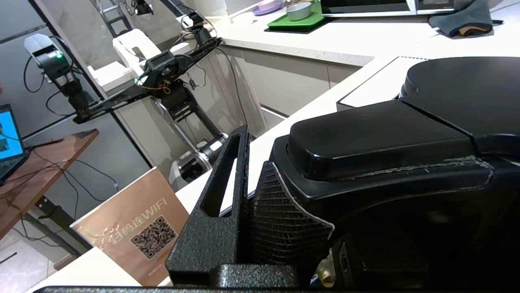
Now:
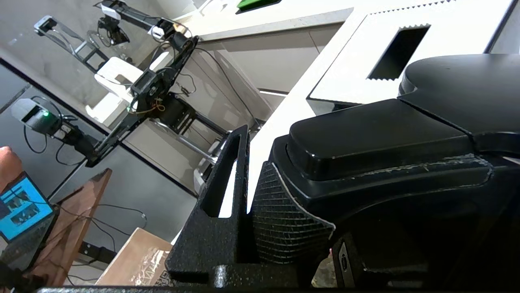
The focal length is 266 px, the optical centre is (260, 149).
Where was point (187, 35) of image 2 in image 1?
[212, 34]
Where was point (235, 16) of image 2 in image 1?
[263, 32]
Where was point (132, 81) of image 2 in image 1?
[147, 57]
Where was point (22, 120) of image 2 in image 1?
[33, 54]
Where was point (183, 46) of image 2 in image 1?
[206, 42]
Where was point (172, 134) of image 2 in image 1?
[167, 119]
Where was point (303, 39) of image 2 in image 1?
[319, 71]
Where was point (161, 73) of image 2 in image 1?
[179, 58]
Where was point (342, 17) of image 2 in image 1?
[361, 62]
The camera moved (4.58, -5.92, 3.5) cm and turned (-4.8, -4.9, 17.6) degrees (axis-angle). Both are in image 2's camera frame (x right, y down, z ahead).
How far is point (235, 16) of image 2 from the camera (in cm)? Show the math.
Match in image 1: (263, 32)
Lens distortion: small
Corrected for the turn = (263, 32) rotated by (4.8, 4.9, -17.6) degrees = (246, 6)
Parallax in x = 246 - 235 = 11 px
Pixels from centre = 246 - 260 = -14 px
Depth = (focal length * move right - pixels from centre * move ahead) / parallax = (266 * 4.58 - (-14) * 3.5) / 11 = (1218.28 - (-49)) / 11 = 1267.28 / 11 = 115.2 cm
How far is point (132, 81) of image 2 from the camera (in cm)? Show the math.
Match in image 1: (147, 57)
Lens distortion: small
Corrected for the turn = (147, 57) rotated by (4.8, 4.9, -17.6) degrees = (145, 71)
Parallax in x = 145 - 132 = 13 px
Pixels from centre = 145 - 260 = -115 px
Depth = (focal length * move right - pixels from centre * move ahead) / parallax = (266 * 4.58 - (-115) * 3.5) / 13 = (1218.28 - (-402.5)) / 13 = 1620.78 / 13 = 124.7 cm
